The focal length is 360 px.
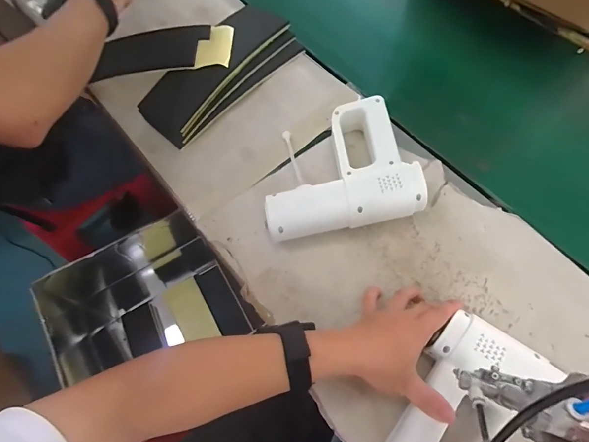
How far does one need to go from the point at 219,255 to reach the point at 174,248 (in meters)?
0.60

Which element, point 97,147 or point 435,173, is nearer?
point 435,173

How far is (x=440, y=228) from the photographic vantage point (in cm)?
49.7

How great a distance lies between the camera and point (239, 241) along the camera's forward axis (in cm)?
50.4

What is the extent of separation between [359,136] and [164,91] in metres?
0.33

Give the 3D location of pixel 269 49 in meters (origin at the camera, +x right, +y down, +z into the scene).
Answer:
(-0.045, -0.312, 0.652)

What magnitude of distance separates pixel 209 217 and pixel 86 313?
762mm

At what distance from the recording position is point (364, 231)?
503mm

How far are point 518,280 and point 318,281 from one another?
25.7cm

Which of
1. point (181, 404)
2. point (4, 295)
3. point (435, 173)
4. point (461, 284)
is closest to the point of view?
point (181, 404)

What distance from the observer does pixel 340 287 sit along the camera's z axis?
46.7 centimetres

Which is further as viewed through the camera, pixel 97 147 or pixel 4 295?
pixel 4 295

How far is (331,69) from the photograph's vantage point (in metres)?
0.65

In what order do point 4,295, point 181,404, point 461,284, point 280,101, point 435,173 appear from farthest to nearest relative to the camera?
point 4,295, point 280,101, point 435,173, point 461,284, point 181,404

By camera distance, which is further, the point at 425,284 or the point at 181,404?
the point at 425,284

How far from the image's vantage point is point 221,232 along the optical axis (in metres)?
0.51

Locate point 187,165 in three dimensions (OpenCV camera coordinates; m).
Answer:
(-0.168, -0.088, 0.565)

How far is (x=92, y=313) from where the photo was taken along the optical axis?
1.06 metres

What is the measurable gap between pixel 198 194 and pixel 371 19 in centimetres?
54.9

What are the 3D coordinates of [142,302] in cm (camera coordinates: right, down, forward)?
(-50.5, 27.0, 119.0)

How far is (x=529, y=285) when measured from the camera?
455mm

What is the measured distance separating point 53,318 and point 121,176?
1.430 ft

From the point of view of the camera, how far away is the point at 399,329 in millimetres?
386
